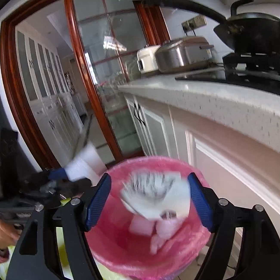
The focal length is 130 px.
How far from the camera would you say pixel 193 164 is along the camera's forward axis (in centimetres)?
34.3

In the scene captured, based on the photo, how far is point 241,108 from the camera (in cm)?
11.0

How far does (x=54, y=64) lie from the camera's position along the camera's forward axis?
2175 mm

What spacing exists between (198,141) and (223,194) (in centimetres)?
14.1

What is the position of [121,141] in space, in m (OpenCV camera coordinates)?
(-0.191, 0.016, 1.372)

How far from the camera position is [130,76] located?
115.9 cm

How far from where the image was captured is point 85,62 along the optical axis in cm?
93.4

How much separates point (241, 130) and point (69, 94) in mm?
3601

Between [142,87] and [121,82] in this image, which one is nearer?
[142,87]

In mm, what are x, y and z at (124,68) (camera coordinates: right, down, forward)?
(-152, -668, 1108)

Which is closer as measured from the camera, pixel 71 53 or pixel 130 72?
pixel 130 72

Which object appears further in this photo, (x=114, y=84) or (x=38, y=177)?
(x=114, y=84)

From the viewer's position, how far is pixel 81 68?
94.6 cm

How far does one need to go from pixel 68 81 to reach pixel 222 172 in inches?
202.15

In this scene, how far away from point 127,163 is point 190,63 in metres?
0.59

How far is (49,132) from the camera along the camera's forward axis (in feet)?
4.63

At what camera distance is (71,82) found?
14.073 ft
